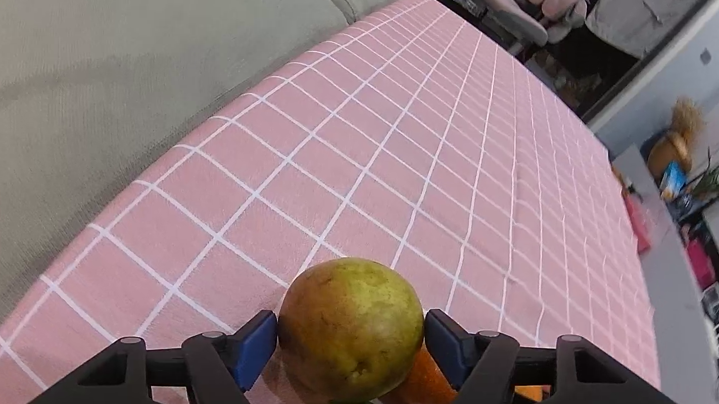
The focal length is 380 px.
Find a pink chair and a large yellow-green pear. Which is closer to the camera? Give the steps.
Pink chair: pixel (541, 7), depth ≈ 167.7 cm
Large yellow-green pear: pixel (350, 327), depth ≈ 12.5 cm
Compare the depths: 12.5 < 167.7
Closer to the camera: large yellow-green pear
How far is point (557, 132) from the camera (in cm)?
61.6
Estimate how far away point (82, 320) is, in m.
0.137
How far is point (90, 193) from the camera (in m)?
0.181
